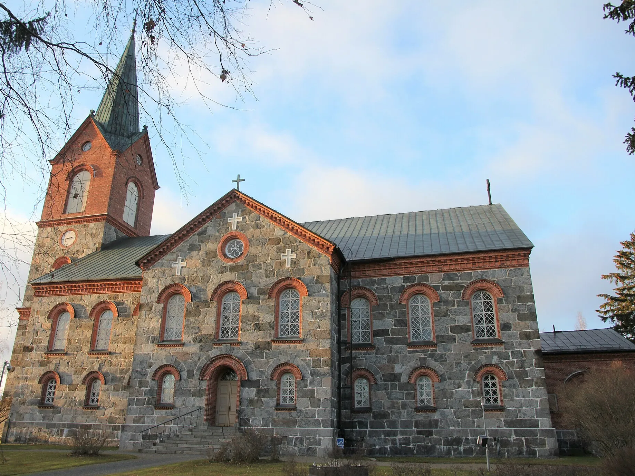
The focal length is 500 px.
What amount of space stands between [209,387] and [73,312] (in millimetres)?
9105

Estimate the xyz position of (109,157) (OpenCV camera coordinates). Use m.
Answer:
(-12.40, -4.82, 29.64)

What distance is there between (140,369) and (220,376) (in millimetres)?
3289

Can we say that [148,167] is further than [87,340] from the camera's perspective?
Yes

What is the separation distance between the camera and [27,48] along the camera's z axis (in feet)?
16.9

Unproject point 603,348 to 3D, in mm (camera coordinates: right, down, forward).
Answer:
(12623, 4896, 22227)

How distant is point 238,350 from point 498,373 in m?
9.91

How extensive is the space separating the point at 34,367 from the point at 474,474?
20.5 metres

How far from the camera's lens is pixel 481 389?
1886 centimetres

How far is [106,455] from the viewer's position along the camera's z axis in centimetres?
1733

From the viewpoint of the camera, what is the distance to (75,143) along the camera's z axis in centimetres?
3039

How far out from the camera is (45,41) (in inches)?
201

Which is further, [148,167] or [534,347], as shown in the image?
[148,167]

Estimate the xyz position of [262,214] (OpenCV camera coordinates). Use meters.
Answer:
(-2.30, -0.97, 21.02)

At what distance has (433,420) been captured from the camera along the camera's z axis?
18839 millimetres

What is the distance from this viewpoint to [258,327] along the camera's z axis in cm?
1964

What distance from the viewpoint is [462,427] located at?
18508mm

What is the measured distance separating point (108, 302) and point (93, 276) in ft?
5.54

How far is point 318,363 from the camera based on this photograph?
18.4m

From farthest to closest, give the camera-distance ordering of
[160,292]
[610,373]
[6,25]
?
[160,292], [610,373], [6,25]

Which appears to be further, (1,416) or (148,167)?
(148,167)

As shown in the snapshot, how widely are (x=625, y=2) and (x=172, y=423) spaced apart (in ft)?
61.4

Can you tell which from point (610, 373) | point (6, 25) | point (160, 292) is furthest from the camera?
point (160, 292)
